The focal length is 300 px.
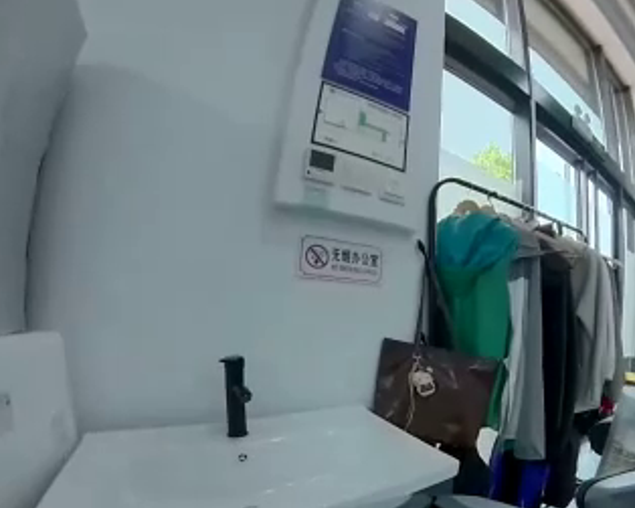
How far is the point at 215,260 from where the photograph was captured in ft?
2.548

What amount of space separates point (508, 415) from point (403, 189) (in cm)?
74.7

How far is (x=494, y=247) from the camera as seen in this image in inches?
33.67

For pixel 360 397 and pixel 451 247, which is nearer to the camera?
pixel 360 397

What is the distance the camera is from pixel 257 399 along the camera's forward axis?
0.730 metres

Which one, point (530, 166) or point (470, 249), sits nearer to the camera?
point (470, 249)

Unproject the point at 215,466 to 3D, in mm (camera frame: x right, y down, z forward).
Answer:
(-212, 362, 485)

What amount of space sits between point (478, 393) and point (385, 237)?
1.774ft

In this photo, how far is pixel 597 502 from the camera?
55 millimetres

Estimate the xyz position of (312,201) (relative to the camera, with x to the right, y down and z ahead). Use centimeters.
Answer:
(-1.4, -13.4, 83.1)

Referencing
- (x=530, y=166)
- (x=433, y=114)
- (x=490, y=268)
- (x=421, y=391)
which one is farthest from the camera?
(x=530, y=166)

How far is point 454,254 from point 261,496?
836 millimetres

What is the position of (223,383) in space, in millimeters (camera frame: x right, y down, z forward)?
(-241, 295, 718)

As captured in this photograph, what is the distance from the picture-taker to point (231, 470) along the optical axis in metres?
0.471

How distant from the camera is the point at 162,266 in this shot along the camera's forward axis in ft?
2.419

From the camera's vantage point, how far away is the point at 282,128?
34.74 inches

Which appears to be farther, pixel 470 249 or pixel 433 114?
pixel 433 114

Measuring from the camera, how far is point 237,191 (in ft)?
2.702

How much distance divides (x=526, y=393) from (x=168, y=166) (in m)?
1.104

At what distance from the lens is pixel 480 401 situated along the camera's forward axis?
687 mm

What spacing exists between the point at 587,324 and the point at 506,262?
0.458 meters

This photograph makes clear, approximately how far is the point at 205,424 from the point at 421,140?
40.23 inches

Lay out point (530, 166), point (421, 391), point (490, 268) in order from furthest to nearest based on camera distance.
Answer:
point (530, 166), point (490, 268), point (421, 391)
